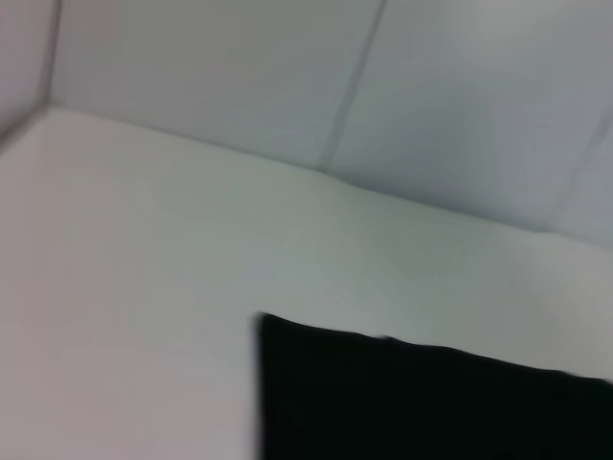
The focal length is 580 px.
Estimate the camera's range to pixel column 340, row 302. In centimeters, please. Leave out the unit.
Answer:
51
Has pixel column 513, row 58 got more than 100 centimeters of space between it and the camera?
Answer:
No.
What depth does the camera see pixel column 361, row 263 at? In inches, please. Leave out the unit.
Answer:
23
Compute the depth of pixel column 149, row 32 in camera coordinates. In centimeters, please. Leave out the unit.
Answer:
69
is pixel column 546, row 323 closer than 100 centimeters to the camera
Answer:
Yes.
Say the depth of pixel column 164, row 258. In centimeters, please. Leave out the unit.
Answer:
49
